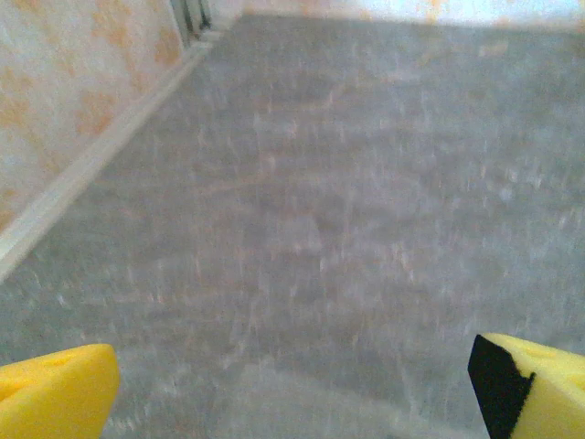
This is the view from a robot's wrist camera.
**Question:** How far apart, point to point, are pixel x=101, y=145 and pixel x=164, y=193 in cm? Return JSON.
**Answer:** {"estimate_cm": 9.4}

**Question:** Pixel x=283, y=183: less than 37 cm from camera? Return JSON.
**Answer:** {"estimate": true}

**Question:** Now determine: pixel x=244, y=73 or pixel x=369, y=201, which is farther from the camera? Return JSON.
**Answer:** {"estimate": "pixel x=244, y=73"}

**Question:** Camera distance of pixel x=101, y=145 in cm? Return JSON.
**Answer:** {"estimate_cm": 29.6}

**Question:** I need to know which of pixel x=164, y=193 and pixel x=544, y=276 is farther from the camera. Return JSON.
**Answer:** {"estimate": "pixel x=164, y=193"}

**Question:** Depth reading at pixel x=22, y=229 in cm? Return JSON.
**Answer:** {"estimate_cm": 24.8}

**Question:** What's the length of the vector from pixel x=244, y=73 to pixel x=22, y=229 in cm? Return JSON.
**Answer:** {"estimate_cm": 22.4}

